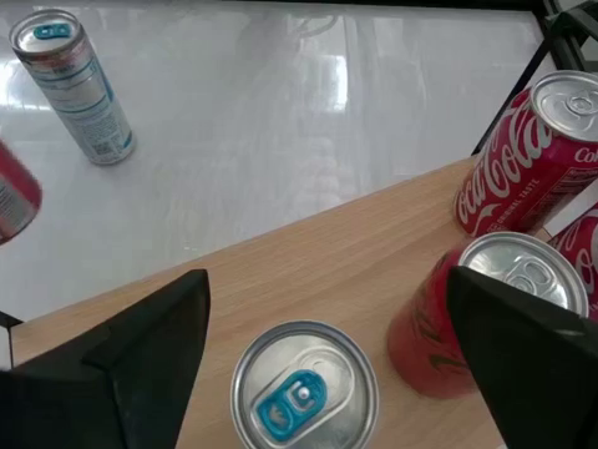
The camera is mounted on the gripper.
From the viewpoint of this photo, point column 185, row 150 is 417 mm away.
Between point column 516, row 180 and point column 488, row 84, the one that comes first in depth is point column 516, row 180.
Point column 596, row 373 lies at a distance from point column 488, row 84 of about 487 mm.
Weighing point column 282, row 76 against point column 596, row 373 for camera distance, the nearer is point column 596, row 373.
